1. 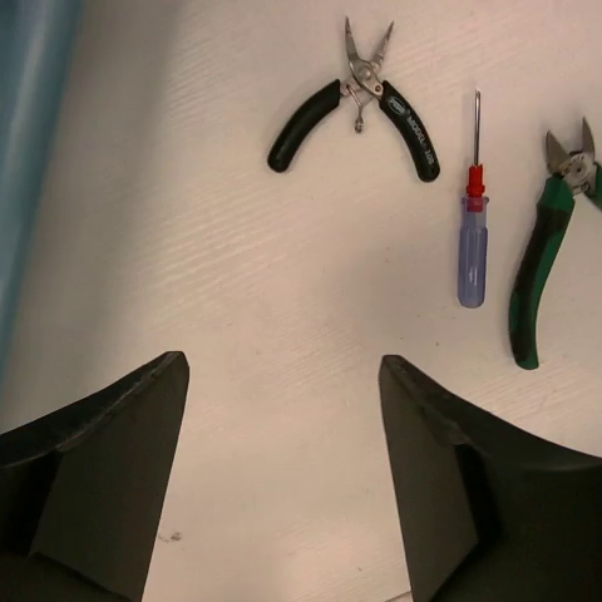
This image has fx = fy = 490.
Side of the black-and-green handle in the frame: right.
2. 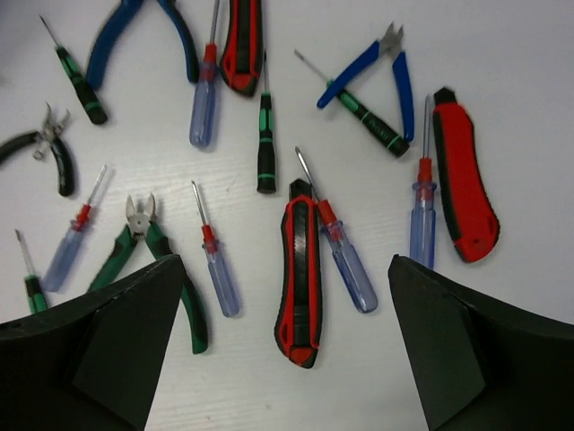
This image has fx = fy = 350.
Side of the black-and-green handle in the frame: left.
